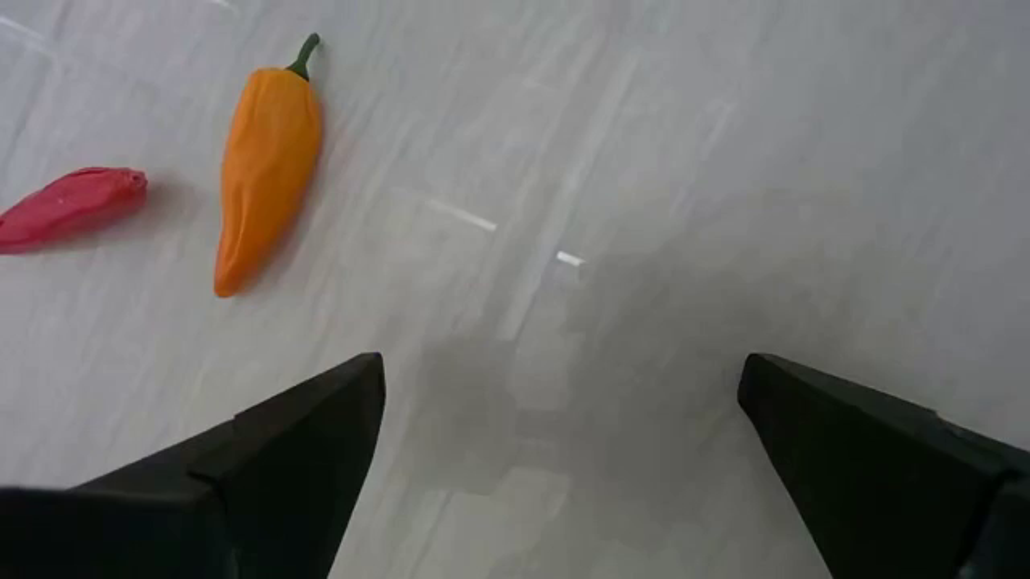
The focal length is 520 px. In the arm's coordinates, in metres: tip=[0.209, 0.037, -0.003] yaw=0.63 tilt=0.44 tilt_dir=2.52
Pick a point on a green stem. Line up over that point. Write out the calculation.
Green stem: pixel (298, 66)
Spot straight below the gripper: (569, 382)
Offset right in the picture ~ -0.065 m
Offset up in the picture ~ 0.076 m
Picture right, in the arm's axes = (cos(yaw), sin(yaw)) = (cos(0.63), sin(0.63)) = (0.808, 0.589)
Picture up, in the arm's axes = (-sin(yaw), cos(yaw)) = (-0.589, 0.808)
Move = offset right * picture right + offset up * picture up = -0.065 * (0.808, 0.589) + 0.076 * (-0.589, 0.808) = (-0.097, 0.023) m
Target = tip + move = (0.209, 0.037) + (-0.097, 0.023) = (0.112, 0.060) m
Distance to move = sqrt((-0.097)**2 + 0.023**2) = 0.100 m
Already lined up (within 0.02 m)? 0.100 >= 0.02, so no
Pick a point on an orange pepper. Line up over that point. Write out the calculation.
Orange pepper: pixel (274, 143)
Spot straight below the gripper: (569, 382)
Offset right in the picture ~ -0.067 m
Offset up in the picture ~ 0.055 m
Picture right, in the arm's axes = (cos(yaw), sin(yaw)) = (cos(0.63), sin(0.63)) = (0.808, 0.589)
Picture up, in the arm's axes = (-sin(yaw), cos(yaw)) = (-0.589, 0.808)
Move = offset right * picture right + offset up * picture up = -0.067 * (0.808, 0.589) + 0.055 * (-0.589, 0.808) = (-0.087, 0.005) m
Target = tip + move = (0.209, 0.037) + (-0.087, 0.005) = (0.122, 0.042) m
Distance to move = sqrt((-0.087)**2 + 0.005**2) = 0.087 m
Already lined up (within 0.02 m)? 0.087 >= 0.02, so no
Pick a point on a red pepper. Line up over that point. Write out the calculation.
Red pepper: pixel (94, 195)
Spot straight below the gripper: (569, 382)
Offset right in the picture ~ -0.118 m
Offset up in the picture ~ 0.045 m
Picture right, in the arm's axes = (cos(yaw), sin(yaw)) = (cos(0.63), sin(0.63)) = (0.808, 0.589)
Picture up, in the arm's axes = (-sin(yaw), cos(yaw)) = (-0.589, 0.808)
Move = offset right * picture right + offset up * picture up = -0.118 * (0.808, 0.589) + 0.045 * (-0.589, 0.808) = (-0.122, -0.033) m
Target = tip + move = (0.209, 0.037) + (-0.122, -0.033) = (0.087, 0.004) m
Distance to move = sqrt((-0.122)**2 + (-0.033)**2) = 0.126 m
Already lined up (within 0.02 m)? 0.126 >= 0.02, so no
